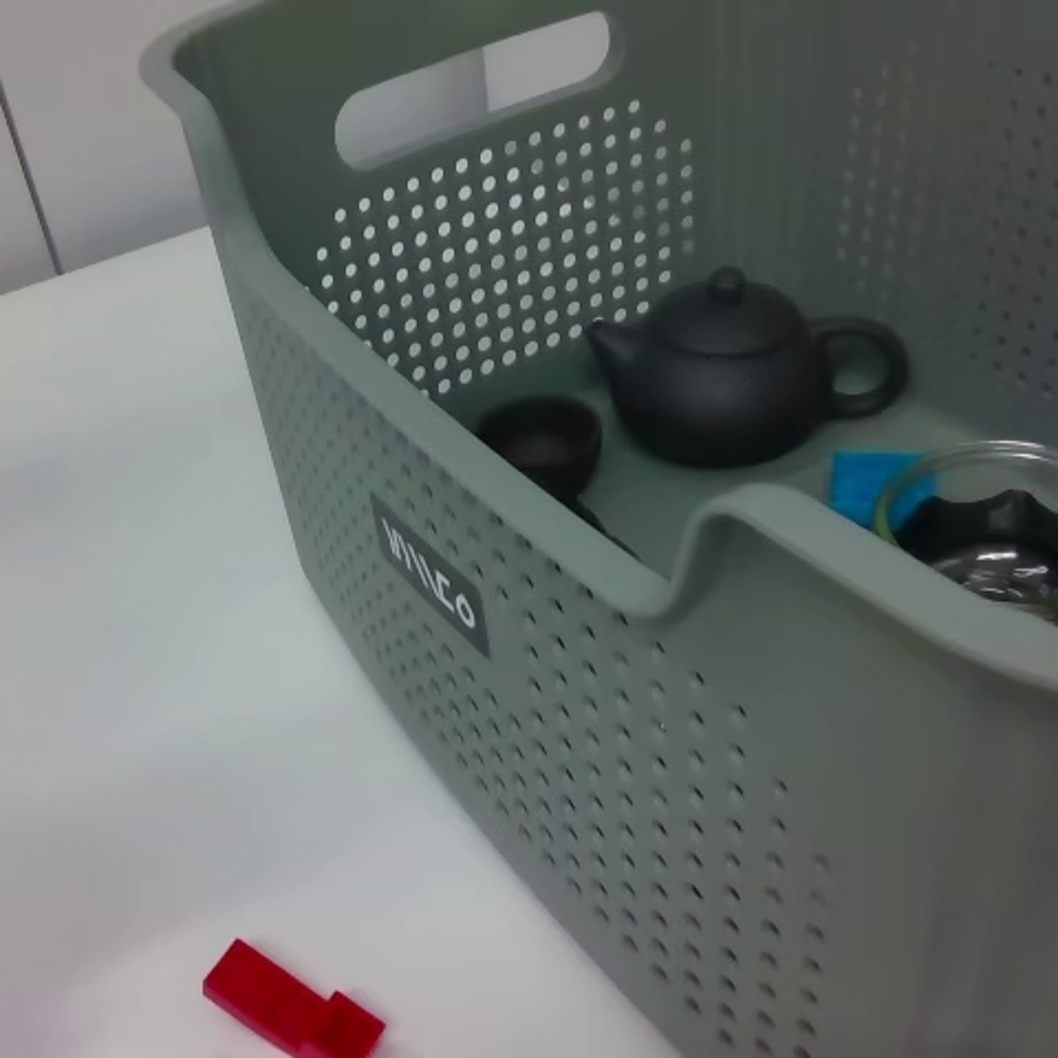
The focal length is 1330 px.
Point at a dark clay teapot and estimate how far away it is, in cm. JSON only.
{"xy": [728, 364], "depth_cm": 48.4}
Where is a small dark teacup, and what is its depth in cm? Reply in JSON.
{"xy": [541, 441], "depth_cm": 51.0}
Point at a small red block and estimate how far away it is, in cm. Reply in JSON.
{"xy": [292, 1003], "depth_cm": 35.3}
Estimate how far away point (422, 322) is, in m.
0.501
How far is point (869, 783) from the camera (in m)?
0.206
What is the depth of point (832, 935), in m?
0.236
